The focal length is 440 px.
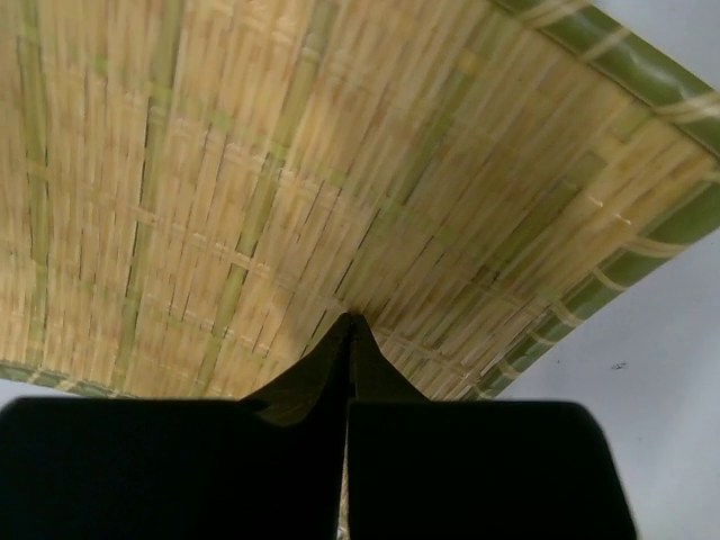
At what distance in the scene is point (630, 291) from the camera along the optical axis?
0.426 ft

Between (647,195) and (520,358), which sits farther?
(520,358)

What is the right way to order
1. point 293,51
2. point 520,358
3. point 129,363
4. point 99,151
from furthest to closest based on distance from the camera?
point 129,363, point 520,358, point 99,151, point 293,51

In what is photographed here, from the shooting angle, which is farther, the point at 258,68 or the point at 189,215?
the point at 189,215

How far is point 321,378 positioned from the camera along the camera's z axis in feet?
0.295

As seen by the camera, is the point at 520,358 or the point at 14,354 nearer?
the point at 520,358

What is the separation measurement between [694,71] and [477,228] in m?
0.059

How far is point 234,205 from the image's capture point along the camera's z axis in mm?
132

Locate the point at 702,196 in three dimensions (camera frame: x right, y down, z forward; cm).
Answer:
(8.3, -1.8, 10.9)

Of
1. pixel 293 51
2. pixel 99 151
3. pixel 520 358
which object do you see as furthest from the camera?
pixel 520 358

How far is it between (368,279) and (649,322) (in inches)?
3.47

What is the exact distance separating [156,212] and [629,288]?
145 millimetres

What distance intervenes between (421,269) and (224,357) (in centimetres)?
8.6

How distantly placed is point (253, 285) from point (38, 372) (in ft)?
0.369

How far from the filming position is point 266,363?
0.168 meters

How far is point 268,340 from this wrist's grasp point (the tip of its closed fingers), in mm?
34

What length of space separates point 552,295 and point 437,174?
0.175 feet

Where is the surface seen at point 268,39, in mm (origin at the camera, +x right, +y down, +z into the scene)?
(-24, -54, 105)

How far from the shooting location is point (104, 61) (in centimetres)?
11.3

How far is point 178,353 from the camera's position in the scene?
17.1cm

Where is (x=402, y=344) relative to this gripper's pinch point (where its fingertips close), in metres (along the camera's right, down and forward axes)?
(0.017, 0.008, 0.005)

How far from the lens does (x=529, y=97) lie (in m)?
0.103

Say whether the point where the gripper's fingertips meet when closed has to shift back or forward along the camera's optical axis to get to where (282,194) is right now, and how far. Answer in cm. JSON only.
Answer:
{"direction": "back", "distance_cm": 2.2}

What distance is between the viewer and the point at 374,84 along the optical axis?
0.107 meters

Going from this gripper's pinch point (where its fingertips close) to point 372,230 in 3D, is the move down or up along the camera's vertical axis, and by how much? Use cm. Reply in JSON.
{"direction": "up", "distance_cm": 3.0}

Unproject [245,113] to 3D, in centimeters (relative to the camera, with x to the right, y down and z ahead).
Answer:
(-3.3, -4.0, 11.6)

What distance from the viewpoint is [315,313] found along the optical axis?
151 mm
